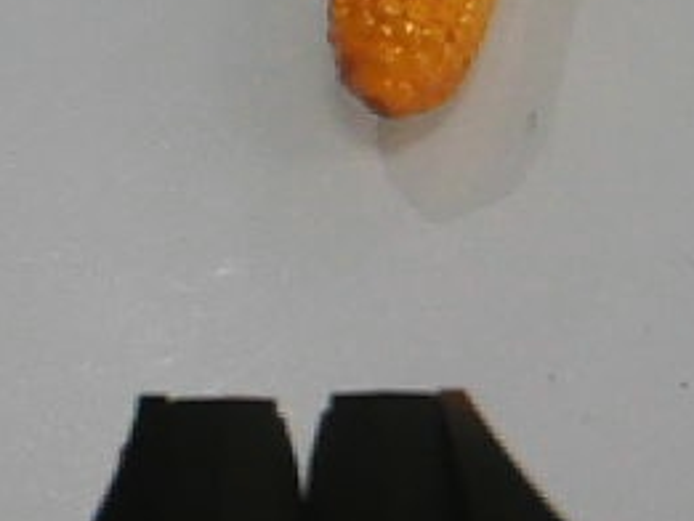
(1) Give an estimate of the distance between the point at (666,128) and the point at (19,46). Use centimeters.
Solution: 18.3 cm
(2) What's the depth of the point at (573,17) in this frame? Use centimeters.
Solution: 33.9 cm
(3) I'd like to know which is nearer the camera: the point at (666,128) or the point at (19,46).
Solution: the point at (666,128)
(4) Is the point at (83,307) out past 20 cm from the camera?
Solution: yes
(5) Depth to the point at (120,128), please. Use centimeters.
Solution: 34.0 cm
(6) The point at (573,17) from the point at (120,128), distance? Use centimeters.
Solution: 12.2 cm
(7) The point at (83,307) from the point at (370,54), distance? Use centimeters.
Solution: 8.8 cm
(8) What depth would a depth sensor at the camera report for the point at (307,78)? Use centimeters.
Solution: 34.2 cm
